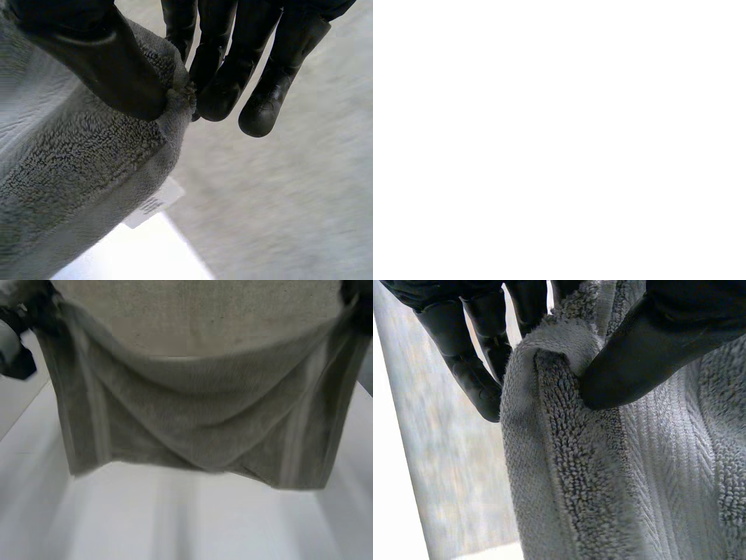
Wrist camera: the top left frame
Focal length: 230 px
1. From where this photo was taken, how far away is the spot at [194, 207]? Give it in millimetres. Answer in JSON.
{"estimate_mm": 690}
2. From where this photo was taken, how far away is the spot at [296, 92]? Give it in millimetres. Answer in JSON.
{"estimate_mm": 586}
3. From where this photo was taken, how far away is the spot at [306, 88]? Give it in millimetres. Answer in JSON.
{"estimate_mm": 578}
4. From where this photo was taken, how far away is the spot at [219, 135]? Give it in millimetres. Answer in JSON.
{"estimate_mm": 652}
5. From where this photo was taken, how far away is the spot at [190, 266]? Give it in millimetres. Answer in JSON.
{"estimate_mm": 645}
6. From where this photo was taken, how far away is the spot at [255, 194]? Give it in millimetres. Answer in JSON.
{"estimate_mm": 634}
